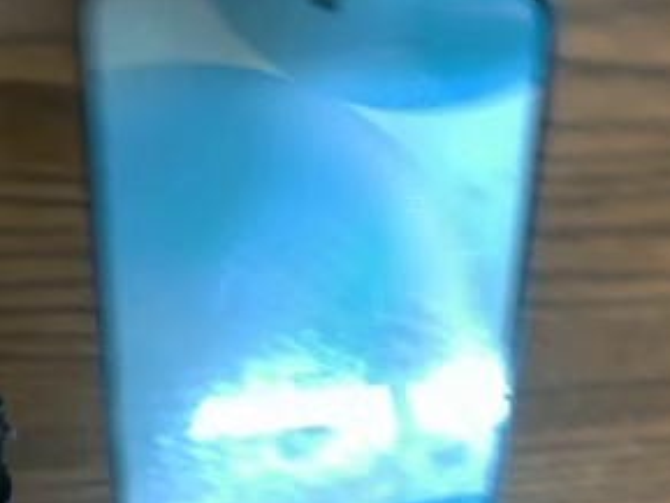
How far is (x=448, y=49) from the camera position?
0.385 ft

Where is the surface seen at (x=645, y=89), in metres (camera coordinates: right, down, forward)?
(0.057, -0.030, 0.133)

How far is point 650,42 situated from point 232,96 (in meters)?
0.075

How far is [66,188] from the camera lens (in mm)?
133

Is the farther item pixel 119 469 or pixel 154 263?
pixel 119 469

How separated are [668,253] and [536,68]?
51 mm

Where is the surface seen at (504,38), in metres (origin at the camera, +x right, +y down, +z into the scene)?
(0.027, -0.034, 0.118)

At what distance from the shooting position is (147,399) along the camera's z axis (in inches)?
5.49

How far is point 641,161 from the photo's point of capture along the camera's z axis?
138mm

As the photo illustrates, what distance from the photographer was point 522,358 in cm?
15.4

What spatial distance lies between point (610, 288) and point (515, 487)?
0.050 metres

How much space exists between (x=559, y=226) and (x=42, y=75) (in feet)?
0.316

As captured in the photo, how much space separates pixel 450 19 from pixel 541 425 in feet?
0.293

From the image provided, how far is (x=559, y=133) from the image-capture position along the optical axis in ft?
0.444

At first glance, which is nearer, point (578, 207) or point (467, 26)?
point (467, 26)

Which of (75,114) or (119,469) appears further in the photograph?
(119,469)

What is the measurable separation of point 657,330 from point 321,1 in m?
0.096

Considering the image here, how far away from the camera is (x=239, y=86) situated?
117 millimetres

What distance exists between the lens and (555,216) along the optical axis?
0.465 feet

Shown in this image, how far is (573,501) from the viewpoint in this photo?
0.169 metres

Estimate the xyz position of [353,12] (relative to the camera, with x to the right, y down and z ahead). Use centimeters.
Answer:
(0.3, -3.7, 11.4)
